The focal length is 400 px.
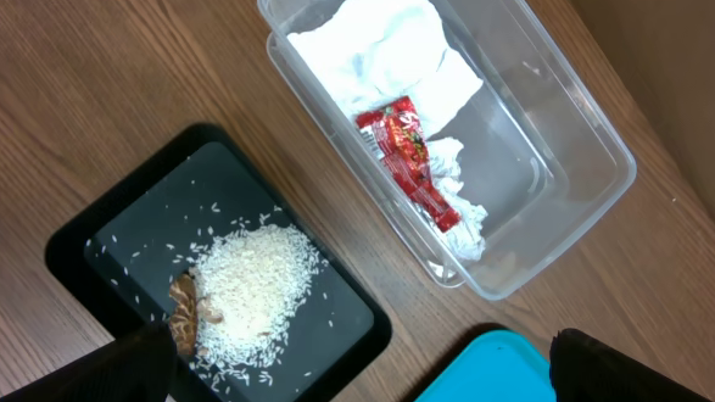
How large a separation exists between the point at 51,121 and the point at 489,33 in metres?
0.428

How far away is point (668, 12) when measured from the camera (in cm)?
38.3

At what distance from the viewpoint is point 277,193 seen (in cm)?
39.6

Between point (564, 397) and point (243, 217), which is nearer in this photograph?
point (564, 397)

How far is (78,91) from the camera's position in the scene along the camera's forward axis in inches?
14.82

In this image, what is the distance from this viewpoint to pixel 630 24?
422mm

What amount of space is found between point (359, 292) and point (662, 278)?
36.5cm

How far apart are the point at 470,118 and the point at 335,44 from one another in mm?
162

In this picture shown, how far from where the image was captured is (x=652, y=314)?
455 mm

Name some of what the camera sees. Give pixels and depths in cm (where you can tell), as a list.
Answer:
- brown scrap (184, 307): 36.1 cm
- clear tub (559, 130)
- red wrapper (407, 155): 37.3 cm
- black tray (84, 246): 37.0 cm

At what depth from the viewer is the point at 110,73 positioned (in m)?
0.381

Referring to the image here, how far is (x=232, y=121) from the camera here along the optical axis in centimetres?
39.4

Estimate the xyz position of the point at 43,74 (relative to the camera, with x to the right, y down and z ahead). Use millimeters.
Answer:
(-293, -117, 373)

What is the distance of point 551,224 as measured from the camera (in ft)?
1.237

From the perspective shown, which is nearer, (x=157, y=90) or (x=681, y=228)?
(x=157, y=90)

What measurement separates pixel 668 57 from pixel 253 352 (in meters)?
0.525

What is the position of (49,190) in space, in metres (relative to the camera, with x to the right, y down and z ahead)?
(-0.286, -0.010, 0.370)

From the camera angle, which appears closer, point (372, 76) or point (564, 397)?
point (564, 397)
